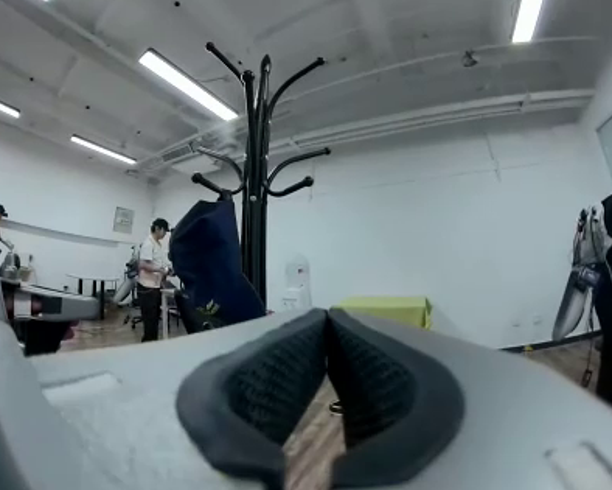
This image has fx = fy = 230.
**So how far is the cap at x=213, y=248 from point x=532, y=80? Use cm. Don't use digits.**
three hundred sixty-two centimetres

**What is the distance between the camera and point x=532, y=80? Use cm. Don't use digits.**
one hundred fifty-nine centimetres

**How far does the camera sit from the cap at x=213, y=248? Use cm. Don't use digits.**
forty-one centimetres

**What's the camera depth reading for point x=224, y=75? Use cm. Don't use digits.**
two hundred sixty-nine centimetres

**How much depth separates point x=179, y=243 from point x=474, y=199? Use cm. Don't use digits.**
one hundred eighty-nine centimetres

